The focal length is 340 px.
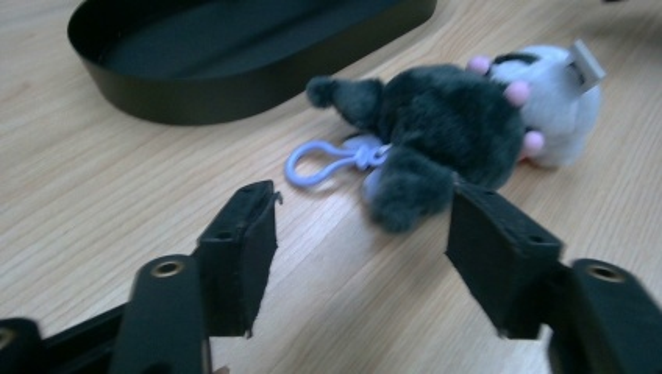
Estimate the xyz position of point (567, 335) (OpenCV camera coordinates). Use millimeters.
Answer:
(44, 28, 62)

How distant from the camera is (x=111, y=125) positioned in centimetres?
19.2

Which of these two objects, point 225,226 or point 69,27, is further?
point 69,27

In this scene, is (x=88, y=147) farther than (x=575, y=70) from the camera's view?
Yes

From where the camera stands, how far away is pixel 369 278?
140 millimetres

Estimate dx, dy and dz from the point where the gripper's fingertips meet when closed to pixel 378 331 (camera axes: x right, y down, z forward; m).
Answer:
(0.008, 0.047, 0.014)

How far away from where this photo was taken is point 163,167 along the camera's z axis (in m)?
0.17

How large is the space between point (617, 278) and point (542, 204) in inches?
4.58

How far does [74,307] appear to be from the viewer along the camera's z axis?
0.13m

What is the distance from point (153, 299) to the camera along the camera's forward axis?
2.26 inches

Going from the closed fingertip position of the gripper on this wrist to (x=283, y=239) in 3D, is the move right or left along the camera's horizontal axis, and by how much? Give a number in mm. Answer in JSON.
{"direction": "left", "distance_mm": 31}

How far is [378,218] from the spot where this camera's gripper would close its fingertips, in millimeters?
11

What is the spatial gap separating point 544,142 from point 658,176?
0.08 m

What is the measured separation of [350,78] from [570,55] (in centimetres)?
12.3

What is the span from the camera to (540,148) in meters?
0.15

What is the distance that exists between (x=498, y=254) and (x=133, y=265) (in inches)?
5.43

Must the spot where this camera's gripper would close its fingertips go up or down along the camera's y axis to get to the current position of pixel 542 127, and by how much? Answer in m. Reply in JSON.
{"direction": "up", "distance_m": 0.034}

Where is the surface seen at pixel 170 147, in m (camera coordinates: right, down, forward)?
(-0.086, -0.022, 0.182)

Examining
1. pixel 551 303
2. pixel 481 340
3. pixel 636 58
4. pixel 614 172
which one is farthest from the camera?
pixel 636 58

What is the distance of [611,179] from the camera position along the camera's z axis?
0.18m

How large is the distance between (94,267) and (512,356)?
6.62 inches

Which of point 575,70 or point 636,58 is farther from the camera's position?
point 636,58

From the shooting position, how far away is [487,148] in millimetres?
134

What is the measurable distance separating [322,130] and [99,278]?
127 millimetres

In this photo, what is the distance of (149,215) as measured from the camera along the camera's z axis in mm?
156

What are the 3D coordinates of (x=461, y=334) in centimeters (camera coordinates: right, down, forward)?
(4.9, 5.6, 12.7)

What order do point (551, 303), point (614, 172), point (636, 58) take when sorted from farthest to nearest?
point (636, 58)
point (614, 172)
point (551, 303)
